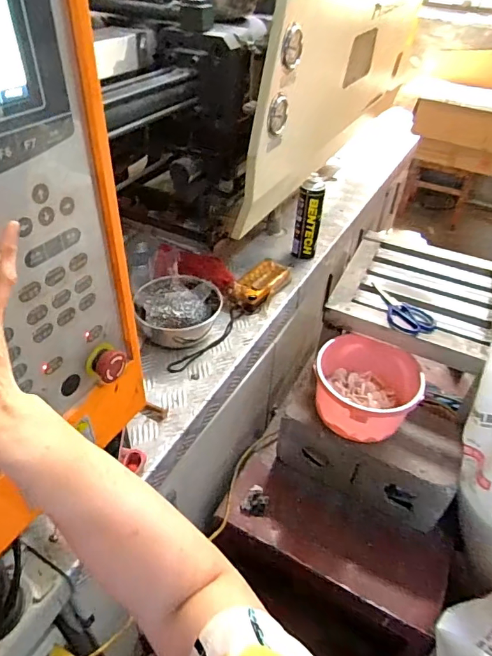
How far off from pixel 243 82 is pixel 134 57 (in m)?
0.231

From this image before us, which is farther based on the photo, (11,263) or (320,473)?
(320,473)

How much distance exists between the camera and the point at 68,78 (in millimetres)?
349

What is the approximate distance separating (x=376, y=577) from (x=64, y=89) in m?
1.028

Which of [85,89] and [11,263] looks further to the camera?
[85,89]

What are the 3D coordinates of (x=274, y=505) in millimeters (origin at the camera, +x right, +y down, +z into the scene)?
(66, 422, 1102)

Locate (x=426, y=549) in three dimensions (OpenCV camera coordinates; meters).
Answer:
(0.375, 0.461, 0.976)

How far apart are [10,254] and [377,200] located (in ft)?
4.883

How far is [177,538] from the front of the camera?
362mm

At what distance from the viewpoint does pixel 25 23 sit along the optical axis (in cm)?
30.7

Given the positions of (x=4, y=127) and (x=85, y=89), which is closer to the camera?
(x=4, y=127)

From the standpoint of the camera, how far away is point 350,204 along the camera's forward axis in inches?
54.72

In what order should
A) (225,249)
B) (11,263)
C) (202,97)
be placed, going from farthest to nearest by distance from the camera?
(225,249)
(202,97)
(11,263)

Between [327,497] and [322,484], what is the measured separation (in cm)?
2.9

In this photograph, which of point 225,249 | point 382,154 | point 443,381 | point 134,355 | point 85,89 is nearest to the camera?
point 85,89

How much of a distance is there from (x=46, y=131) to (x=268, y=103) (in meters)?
0.582

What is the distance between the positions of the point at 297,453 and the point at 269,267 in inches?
17.20

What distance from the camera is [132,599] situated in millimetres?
352

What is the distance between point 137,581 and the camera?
34.9cm

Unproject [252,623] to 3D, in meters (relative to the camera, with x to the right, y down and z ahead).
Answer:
(0.004, 0.205, 0.324)

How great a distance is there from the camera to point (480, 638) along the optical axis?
2.673 ft

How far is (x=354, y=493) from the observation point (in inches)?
40.21

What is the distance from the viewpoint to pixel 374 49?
1.245 meters
